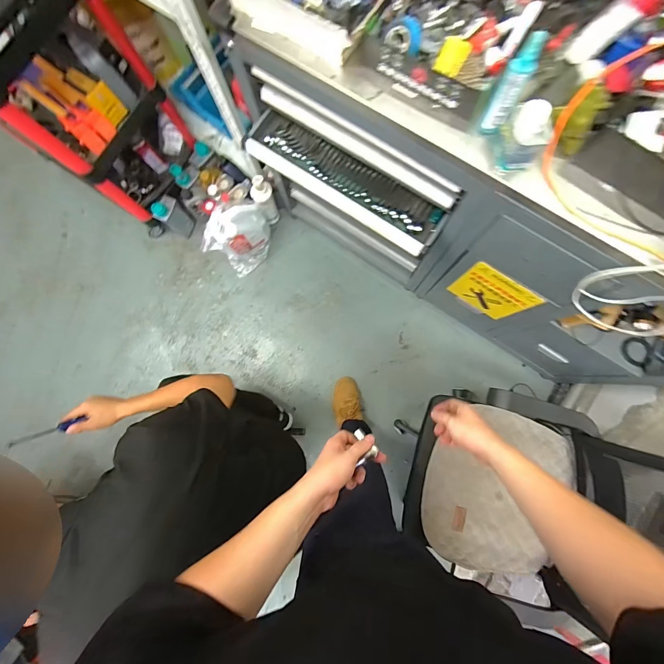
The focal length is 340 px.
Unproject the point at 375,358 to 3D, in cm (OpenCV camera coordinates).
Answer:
(19.1, 11.9, 150.9)

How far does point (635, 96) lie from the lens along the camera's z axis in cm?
59.3

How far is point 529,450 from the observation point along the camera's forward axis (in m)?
1.033

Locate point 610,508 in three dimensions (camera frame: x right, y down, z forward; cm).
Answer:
(72.3, 45.6, 88.3)

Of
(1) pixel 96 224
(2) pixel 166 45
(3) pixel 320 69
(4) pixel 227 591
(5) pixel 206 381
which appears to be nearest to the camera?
(4) pixel 227 591

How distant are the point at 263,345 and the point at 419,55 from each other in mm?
1163

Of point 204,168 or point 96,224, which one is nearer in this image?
point 204,168

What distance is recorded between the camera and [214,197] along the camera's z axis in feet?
4.671

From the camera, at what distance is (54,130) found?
1.168 meters

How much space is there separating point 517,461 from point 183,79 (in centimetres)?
158.9

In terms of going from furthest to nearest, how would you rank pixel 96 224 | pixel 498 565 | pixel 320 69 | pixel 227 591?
pixel 96 224, pixel 498 565, pixel 320 69, pixel 227 591

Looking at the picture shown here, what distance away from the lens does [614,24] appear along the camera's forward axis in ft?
1.908

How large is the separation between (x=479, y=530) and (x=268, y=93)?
1.384m

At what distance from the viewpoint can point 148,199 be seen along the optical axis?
142.5 cm

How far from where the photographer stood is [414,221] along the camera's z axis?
92.7cm

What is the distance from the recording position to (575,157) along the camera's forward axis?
64.6 cm

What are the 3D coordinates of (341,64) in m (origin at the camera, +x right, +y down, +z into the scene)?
(0.018, -0.531, 0.676)

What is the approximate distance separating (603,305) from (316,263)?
3.585 feet

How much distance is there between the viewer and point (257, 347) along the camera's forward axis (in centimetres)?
152.4

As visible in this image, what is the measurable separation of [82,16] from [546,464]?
2.462m

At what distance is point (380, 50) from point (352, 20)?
2.87 inches

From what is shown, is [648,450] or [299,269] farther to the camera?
[299,269]
